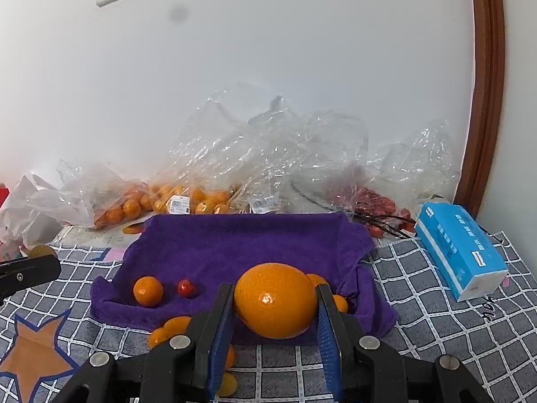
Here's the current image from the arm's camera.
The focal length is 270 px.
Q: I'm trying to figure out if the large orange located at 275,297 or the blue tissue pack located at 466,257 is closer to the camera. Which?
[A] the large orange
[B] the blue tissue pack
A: A
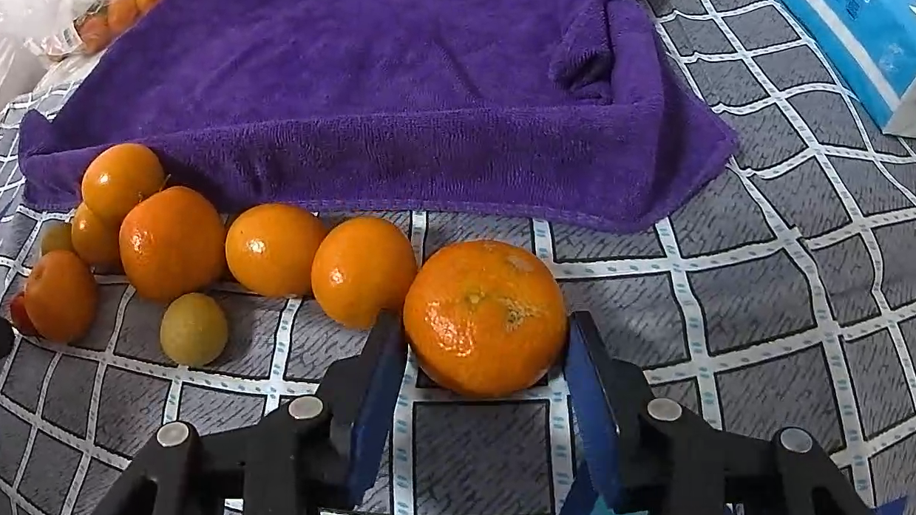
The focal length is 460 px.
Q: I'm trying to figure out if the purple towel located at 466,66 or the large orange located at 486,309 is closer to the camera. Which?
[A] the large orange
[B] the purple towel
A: A
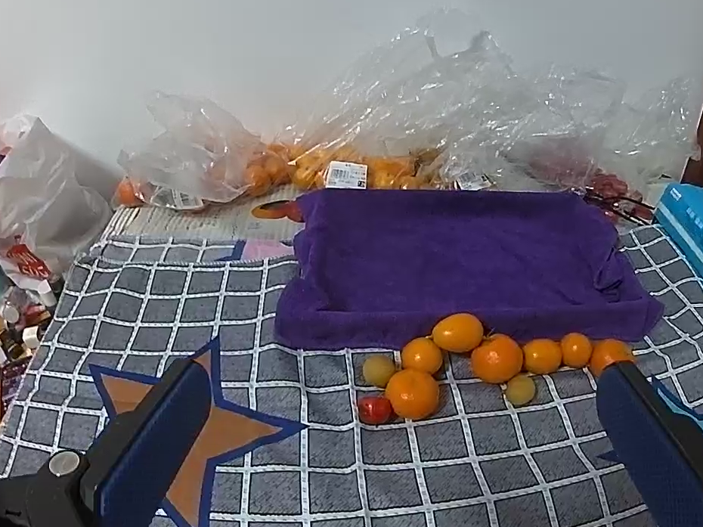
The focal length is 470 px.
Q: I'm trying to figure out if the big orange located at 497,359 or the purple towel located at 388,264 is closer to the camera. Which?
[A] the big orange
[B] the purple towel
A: A
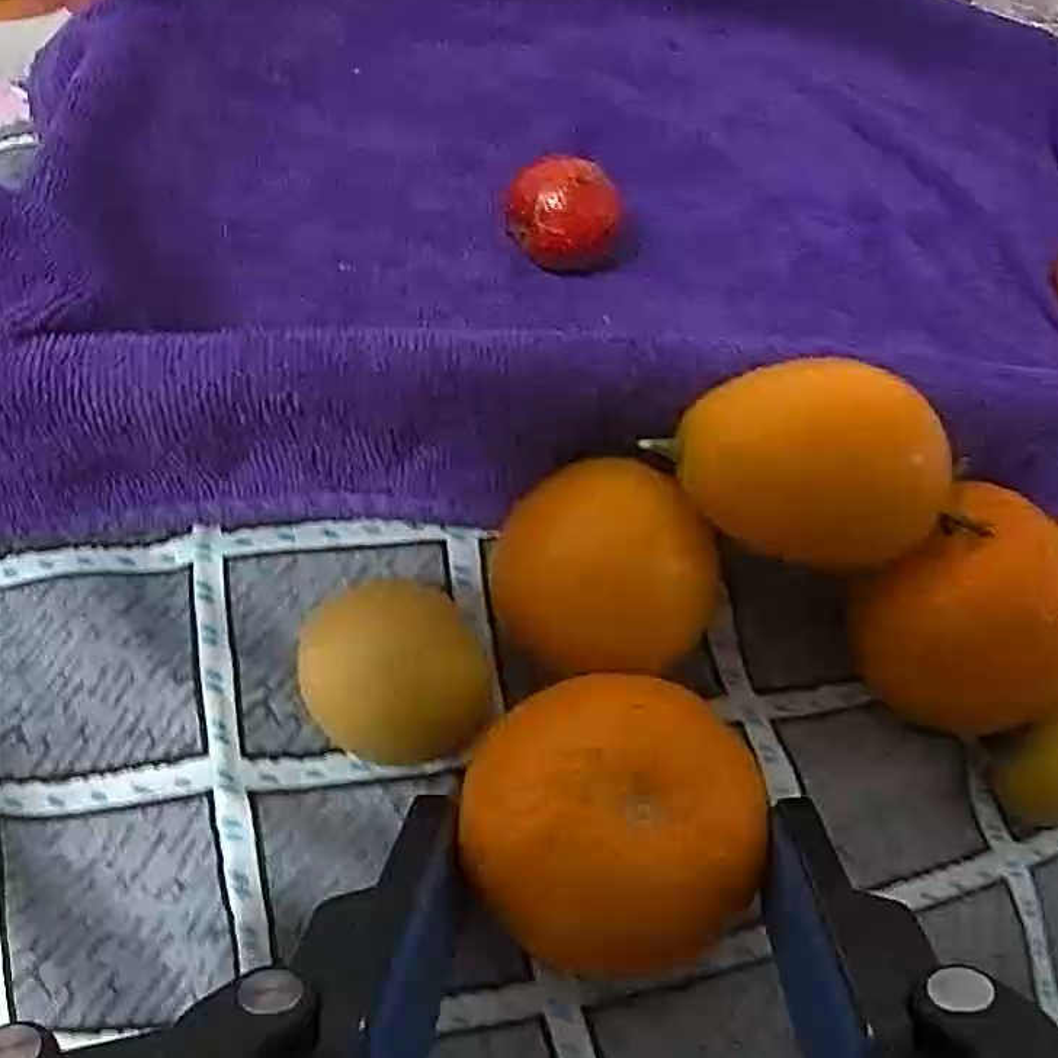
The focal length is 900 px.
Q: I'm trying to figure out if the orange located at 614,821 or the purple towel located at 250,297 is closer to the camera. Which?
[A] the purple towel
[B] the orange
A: B
